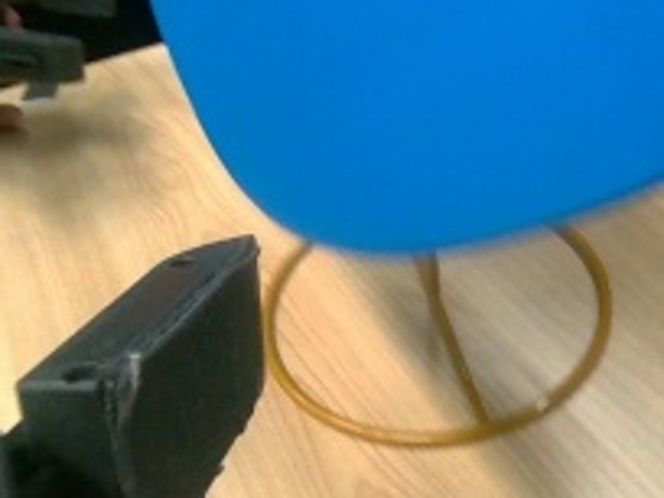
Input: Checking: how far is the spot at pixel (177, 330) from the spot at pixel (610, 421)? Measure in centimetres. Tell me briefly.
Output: Going straight from the spot at pixel (177, 330) to the spot at pixel (610, 421) covers 22.7 cm.
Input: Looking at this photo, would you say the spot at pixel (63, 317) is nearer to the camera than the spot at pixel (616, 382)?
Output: no
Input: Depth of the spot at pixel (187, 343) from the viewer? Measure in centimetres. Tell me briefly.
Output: The distance from the camera to the spot at pixel (187, 343) is 8.0 cm.
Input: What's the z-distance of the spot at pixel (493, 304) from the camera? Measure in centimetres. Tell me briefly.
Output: The estimated depth of the spot at pixel (493, 304) from the camera is 31.6 cm.
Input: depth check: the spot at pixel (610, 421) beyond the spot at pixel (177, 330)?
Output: yes
